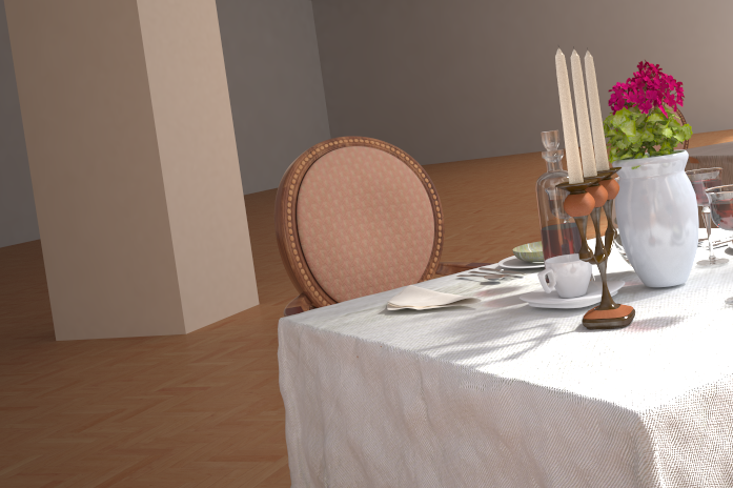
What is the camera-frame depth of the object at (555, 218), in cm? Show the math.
Edge pixels: (556, 130), (564, 298)
Real span across the line of sight ≈ 23.8 cm
Apparent span = √((564 - 556)² + (298 - 130)²) = 168 px
Focal length ≈ 930 px
Depth = focal length · real span / apparent span = 930 · 23.8 / 168 = 131.8 cm
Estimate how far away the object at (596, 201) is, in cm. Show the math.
Edge pixels: (573, 51), (605, 328)
Real span across the line of sight ≈ 32.3 cm
Apparent span = √((605 - 573)² + (328 - 51)²) = 279 px
Depth = focal length · real span / apparent span = 930 · 32.3 / 279 = 107.7 cm
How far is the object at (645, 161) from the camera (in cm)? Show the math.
Edge pixels: (639, 62), (666, 288)
Real span across the line of sight ≈ 30.4 cm
Apparent span = √((666 - 639)² + (288 - 62)²) = 228 px
Depth = focal length · real span / apparent span = 930 · 30.4 / 228 = 124.0 cm
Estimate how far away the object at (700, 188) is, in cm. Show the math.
Edge pixels: (703, 168), (710, 267)
Real span across the line of sight ≈ 14.4 cm
Apparent span = √((710 - 703)² + (267 - 168)²) = 99 px
Depth = focal length · real span / apparent span = 930 · 14.4 / 99 = 135.3 cm
